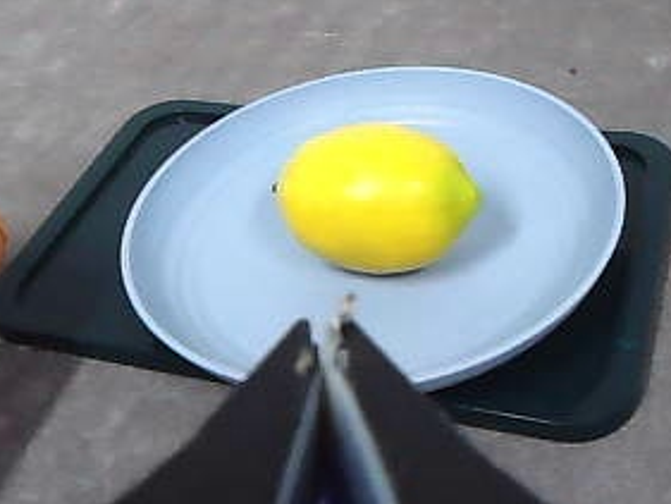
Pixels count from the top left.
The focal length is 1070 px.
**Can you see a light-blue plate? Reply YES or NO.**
YES

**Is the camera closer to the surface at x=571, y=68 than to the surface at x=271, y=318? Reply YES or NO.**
NO

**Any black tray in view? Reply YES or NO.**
YES

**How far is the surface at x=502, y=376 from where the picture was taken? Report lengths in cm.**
Around 38.2 centimetres

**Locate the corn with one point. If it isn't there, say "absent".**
absent

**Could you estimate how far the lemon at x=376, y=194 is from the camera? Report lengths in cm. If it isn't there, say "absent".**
Around 38.5 centimetres

